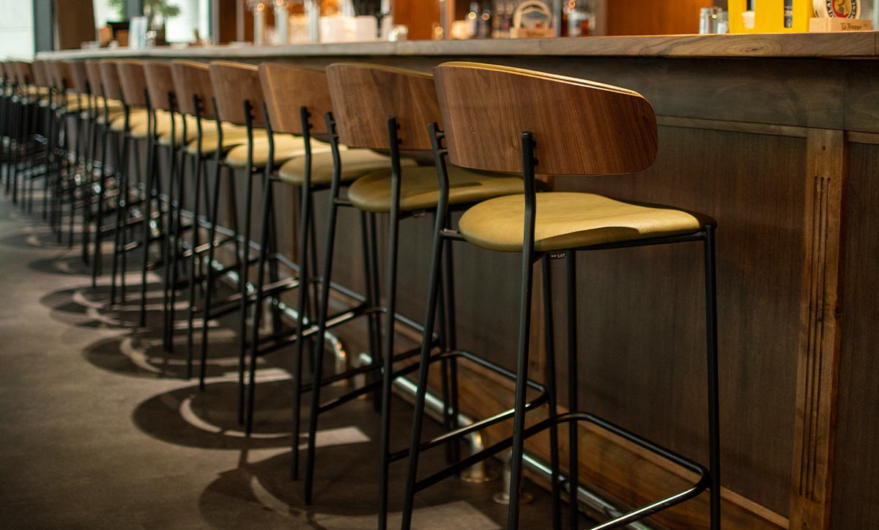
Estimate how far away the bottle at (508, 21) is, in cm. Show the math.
Edges: (509, 0), (509, 37)
Actual span ≈ 16.1 cm
Span in pixels = 37 - 0 = 37 px
Focal length ≈ 960 px
Depth = focal length × actual span / span in pixels = 960 × 16.1 / 37 = 417.7 cm
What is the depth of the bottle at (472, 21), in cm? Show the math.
Edges: (473, 0), (472, 38)
Actual span ≈ 16.5 cm
Span in pixels = √((473 - 472)² + (38 - 0)²) = 38 px
Depth = focal length × actual span / span in pixels = 960 × 16.5 / 38 = 416.8 cm
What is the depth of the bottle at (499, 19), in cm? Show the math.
Edges: (501, 0), (500, 38)
Actual span ≈ 16.8 cm
Span in pixels = √((501 - 500)² + (38 - 0)²) = 38 px
Depth = focal length × actual span / span in pixels = 960 × 16.8 / 38 = 424.4 cm
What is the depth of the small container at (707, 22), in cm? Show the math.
Edges: (707, 7), (707, 34)
Actual span ≈ 6.5 cm
Span in pixels = 34 - 7 = 27 px
Depth = focal length × actual span / span in pixels = 960 × 6.5 / 27 = 231.1 cm
